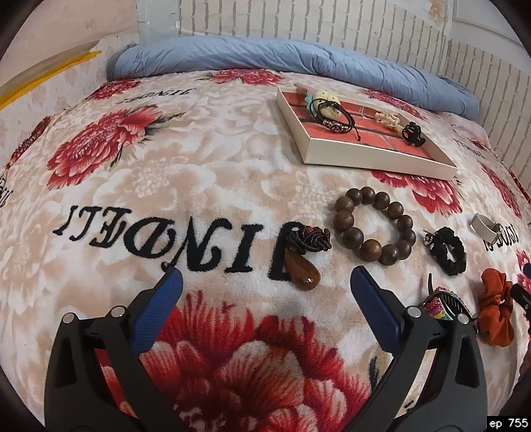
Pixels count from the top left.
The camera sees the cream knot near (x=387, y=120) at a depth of 37 cm.
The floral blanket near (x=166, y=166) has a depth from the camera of 22 cm.
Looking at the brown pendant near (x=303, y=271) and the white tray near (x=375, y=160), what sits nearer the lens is the brown pendant.
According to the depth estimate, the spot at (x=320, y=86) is 55 cm from the camera.
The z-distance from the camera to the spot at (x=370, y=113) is 41 cm.
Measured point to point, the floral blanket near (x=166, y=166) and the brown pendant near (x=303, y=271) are 19 cm apart.
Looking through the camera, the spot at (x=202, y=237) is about 16 cm away.
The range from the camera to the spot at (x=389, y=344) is 6 cm.
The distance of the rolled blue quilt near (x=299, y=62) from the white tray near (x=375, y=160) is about 67 cm.
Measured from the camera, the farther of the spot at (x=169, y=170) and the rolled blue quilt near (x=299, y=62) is the rolled blue quilt near (x=299, y=62).
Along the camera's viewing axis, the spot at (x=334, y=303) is 13 cm out.
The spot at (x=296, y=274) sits 14 cm from the camera.
